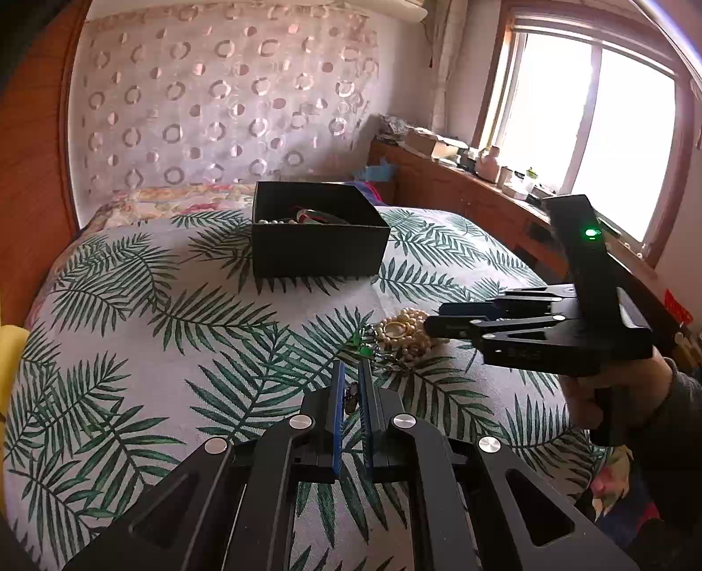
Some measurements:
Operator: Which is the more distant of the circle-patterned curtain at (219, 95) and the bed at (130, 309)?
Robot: The circle-patterned curtain
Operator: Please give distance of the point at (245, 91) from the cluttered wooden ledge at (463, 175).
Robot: Approx. 61.6 inches
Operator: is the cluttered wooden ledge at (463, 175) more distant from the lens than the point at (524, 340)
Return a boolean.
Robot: True
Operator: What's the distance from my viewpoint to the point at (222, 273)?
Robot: Approx. 9.5 inches
